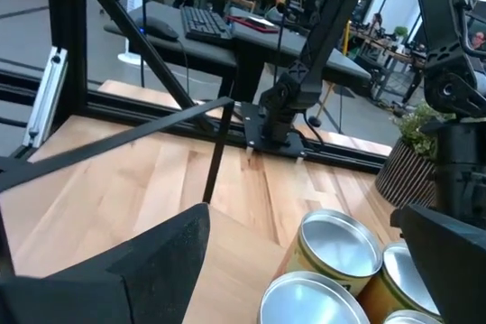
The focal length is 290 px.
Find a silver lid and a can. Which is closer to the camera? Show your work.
Silver lid: pixel (306, 299), depth ≈ 17.2 cm
Can: pixel (334, 249), depth ≈ 21.6 cm
Comparison: 17.2 < 21.6
Answer: silver lid
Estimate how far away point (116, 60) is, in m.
2.707
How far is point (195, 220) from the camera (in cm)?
9.0
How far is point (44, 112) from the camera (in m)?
0.413
